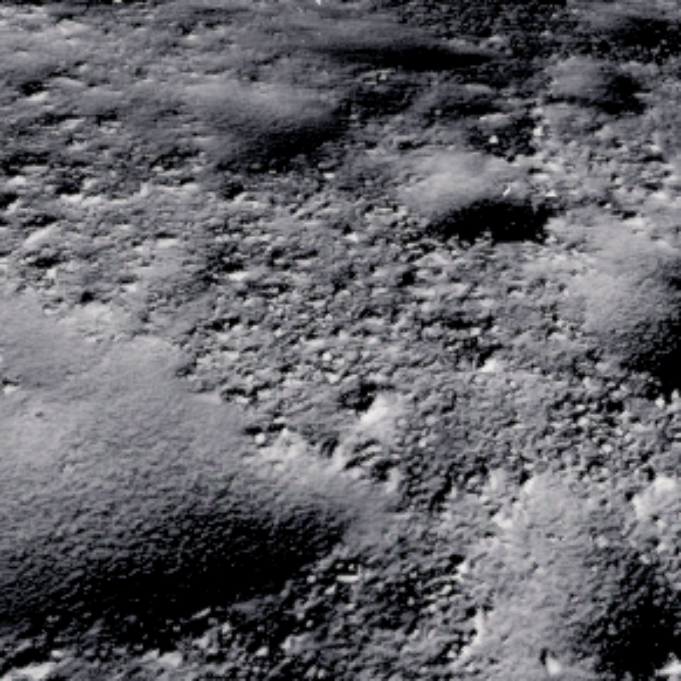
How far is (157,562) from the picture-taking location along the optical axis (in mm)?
2220

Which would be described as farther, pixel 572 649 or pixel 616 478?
pixel 616 478

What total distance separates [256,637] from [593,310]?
214 centimetres

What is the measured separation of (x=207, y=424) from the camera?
8.53 ft

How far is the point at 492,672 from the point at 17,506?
148 centimetres

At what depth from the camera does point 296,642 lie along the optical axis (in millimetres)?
2158

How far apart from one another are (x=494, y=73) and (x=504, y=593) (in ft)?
12.7

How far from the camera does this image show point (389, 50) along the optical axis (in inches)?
207

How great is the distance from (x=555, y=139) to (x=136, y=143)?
2462 mm

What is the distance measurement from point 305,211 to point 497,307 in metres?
0.99

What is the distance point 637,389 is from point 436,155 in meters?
1.71

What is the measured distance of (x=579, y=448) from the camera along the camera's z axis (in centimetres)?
289

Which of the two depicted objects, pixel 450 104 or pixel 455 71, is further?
pixel 455 71

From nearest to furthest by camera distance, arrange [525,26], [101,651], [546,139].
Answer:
[101,651], [546,139], [525,26]

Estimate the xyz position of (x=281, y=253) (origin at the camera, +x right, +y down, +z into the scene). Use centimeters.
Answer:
(-28, -39, 332)

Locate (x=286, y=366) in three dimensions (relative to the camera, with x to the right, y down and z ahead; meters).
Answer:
(-0.22, 0.09, 2.86)

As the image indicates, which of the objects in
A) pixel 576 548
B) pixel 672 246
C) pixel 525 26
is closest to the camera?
pixel 576 548

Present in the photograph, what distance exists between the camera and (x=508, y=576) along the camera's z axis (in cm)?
246

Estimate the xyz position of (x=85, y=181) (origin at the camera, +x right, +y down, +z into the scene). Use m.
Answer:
(-1.23, -0.77, 3.44)

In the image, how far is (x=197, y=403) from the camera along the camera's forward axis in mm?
2654

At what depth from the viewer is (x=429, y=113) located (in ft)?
15.0

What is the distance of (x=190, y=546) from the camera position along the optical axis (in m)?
2.28

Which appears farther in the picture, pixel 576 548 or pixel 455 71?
pixel 455 71
